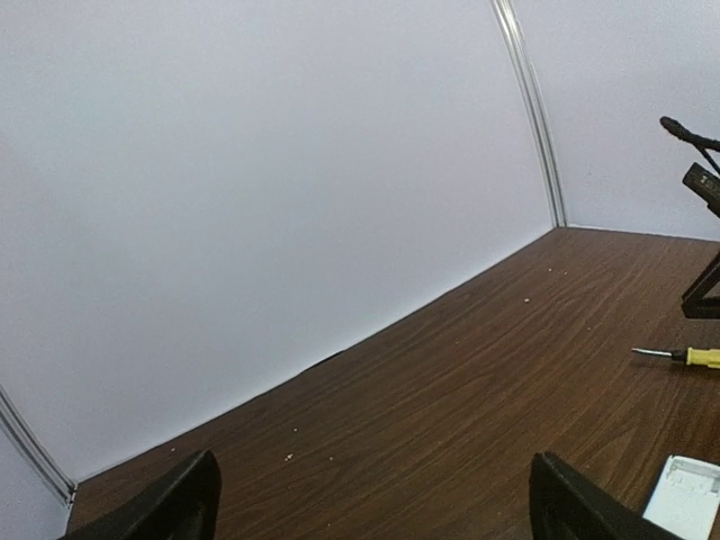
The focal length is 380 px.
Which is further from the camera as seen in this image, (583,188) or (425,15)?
(583,188)

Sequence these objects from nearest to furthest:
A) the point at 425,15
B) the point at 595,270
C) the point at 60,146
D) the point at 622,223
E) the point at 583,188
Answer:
the point at 60,146 < the point at 595,270 < the point at 425,15 < the point at 622,223 < the point at 583,188

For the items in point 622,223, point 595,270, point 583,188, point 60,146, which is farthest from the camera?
point 583,188

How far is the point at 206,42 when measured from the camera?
1.551 ft

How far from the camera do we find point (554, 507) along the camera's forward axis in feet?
0.25

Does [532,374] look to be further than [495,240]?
No

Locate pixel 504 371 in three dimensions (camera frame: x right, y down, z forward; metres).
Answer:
(0.162, 0.109, 0.425)

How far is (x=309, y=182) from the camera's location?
1.899 feet

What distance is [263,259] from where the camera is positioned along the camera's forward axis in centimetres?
56.2

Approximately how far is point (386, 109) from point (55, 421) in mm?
770

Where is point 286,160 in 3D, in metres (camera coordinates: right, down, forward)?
(-0.130, -0.188, 0.558)

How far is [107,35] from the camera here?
399mm

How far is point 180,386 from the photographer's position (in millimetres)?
522

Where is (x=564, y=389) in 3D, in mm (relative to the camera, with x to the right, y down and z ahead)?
(207, 116, 356)

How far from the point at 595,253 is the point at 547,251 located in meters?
0.11

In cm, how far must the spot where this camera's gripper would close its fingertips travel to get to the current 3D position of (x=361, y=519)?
25.5

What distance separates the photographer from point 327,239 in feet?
1.98

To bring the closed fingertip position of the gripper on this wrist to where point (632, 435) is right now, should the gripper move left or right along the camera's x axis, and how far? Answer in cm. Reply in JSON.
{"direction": "right", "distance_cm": 23.5}

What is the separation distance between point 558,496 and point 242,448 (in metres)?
0.45

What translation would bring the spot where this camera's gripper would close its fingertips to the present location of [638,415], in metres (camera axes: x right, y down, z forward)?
(0.252, 0.074, 0.187)

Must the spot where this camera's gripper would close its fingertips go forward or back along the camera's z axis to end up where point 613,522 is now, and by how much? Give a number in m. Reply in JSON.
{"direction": "back", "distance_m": 0.039}

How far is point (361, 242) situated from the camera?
2.068 feet

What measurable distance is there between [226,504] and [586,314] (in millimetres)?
513

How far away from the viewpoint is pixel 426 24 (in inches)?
25.00

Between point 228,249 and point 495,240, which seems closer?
point 228,249

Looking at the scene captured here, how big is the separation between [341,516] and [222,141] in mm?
513
